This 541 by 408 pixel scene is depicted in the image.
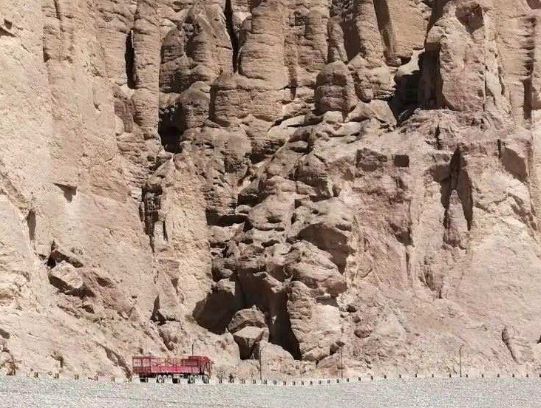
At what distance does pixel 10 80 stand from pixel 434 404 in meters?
24.4

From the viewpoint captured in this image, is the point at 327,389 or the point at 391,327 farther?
the point at 391,327

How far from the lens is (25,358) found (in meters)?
57.9

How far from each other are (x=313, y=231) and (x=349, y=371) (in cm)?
970

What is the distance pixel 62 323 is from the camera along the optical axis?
62.8 meters

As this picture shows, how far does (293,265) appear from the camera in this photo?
74485 millimetres

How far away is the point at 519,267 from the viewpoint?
77693mm

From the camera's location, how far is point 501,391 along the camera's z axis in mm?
61257

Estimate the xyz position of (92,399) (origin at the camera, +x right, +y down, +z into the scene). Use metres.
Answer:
(-6.15, 6.79, 48.09)

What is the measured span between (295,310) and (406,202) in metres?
10.2

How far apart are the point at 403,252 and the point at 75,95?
67.4 ft

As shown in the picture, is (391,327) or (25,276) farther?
(391,327)

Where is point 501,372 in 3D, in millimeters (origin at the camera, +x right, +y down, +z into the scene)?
(12191, 8932, 71605)

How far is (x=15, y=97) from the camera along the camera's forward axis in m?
64.0

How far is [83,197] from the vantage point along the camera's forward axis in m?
70.6

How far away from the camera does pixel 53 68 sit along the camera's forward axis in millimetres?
71305

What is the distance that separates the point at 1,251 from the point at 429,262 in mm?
27109

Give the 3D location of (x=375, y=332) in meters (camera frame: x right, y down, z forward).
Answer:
(5.60, 6.86, 72.48)

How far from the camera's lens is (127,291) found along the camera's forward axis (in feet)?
232

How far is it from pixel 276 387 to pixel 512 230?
2665cm

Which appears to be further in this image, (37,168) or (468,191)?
(468,191)
